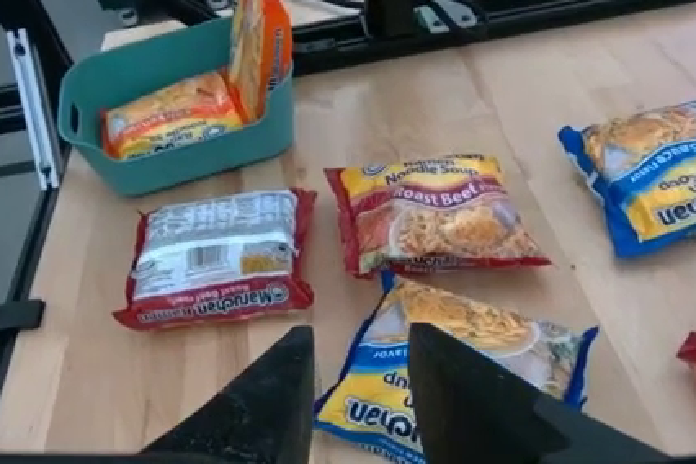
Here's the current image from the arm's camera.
- hand lateral shift for the yellow-and-blue noodle packet at <691, 175> (metres; use signs: + is right): 0.257
- lateral correction for the white label at <219, 240>: left
- the white label at <219, 240> axial distance ahead of gripper (metres): 0.265
- the yellow-and-blue noodle packet at <691, 175> offset from the fingertips along pointing direction (metres): 0.268
